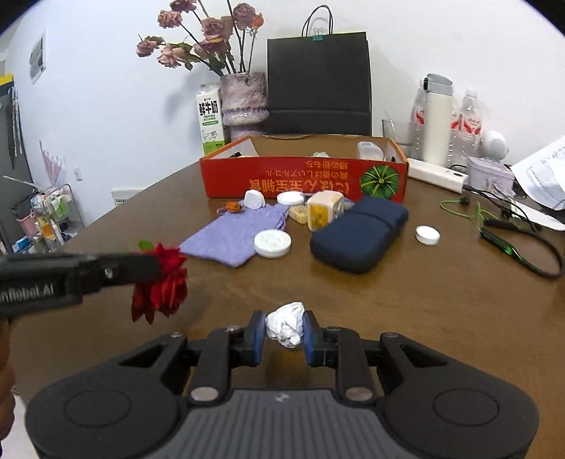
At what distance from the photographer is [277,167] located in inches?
14.89

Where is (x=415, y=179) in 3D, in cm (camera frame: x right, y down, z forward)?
(27.0, -15.2, 47.5)

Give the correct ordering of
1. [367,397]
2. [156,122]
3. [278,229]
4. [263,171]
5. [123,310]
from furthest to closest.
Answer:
1. [156,122]
2. [263,171]
3. [278,229]
4. [123,310]
5. [367,397]

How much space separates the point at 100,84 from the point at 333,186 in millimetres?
1254

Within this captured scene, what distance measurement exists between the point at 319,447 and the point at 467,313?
0.720 feet

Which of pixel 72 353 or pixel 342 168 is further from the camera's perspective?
pixel 342 168

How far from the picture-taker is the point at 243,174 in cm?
39.9

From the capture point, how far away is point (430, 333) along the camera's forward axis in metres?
0.179

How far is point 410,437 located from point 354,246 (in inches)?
8.40

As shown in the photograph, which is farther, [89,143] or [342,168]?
[89,143]

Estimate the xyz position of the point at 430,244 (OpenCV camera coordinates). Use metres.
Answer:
(0.175, -0.011, 0.278)

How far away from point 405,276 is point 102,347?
296 millimetres

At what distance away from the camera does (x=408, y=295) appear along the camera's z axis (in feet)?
0.714

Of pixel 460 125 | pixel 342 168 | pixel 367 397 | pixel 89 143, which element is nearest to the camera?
pixel 367 397

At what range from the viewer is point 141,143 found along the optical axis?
925mm

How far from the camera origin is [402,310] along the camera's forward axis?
20.4 centimetres

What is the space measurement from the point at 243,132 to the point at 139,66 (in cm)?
62.4

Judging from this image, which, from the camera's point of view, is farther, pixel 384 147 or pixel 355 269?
pixel 384 147

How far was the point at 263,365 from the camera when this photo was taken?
0.173m

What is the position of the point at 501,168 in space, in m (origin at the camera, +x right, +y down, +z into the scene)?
(0.448, -0.175, 0.378)

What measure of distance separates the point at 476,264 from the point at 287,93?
555 millimetres

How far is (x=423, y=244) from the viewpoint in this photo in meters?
0.281

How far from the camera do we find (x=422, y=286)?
0.225 metres
